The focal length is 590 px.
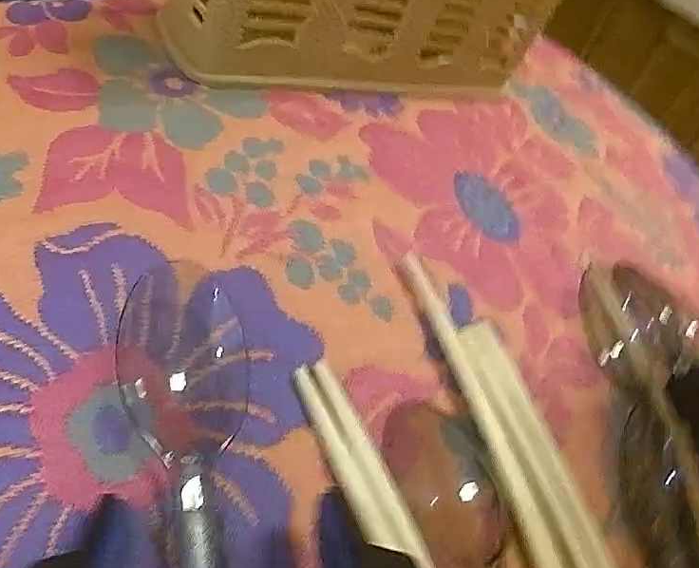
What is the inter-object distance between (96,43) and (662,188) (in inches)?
13.18

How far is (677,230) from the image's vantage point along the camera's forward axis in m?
0.314

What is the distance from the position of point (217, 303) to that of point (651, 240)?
24.4 cm

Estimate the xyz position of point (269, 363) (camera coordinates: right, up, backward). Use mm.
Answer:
(-21, -21, -154)

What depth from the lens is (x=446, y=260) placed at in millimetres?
207

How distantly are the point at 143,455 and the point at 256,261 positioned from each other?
70 millimetres

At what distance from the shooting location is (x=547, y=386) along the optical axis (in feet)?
0.626

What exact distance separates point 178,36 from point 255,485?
0.184 m

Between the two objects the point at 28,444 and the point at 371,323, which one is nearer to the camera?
the point at 28,444

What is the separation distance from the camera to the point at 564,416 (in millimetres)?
186

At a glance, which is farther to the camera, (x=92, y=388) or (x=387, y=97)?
(x=387, y=97)

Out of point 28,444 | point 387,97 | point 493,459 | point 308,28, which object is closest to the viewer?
point 28,444

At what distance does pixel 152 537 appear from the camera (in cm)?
11.5

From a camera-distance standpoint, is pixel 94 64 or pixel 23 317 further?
pixel 94 64

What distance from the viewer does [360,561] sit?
9.2 centimetres

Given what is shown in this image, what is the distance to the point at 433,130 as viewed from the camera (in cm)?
25.9

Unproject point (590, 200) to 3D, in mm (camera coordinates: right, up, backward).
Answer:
(125, 45, -282)

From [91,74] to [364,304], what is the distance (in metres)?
0.138

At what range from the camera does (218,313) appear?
157 mm

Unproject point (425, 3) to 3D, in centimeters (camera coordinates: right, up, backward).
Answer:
(3.7, 12.1, -23.0)

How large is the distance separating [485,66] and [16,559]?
0.962 feet

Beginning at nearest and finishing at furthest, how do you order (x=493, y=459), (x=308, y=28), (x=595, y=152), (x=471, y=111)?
(x=493, y=459), (x=308, y=28), (x=471, y=111), (x=595, y=152)

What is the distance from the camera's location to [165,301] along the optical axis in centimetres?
15.3
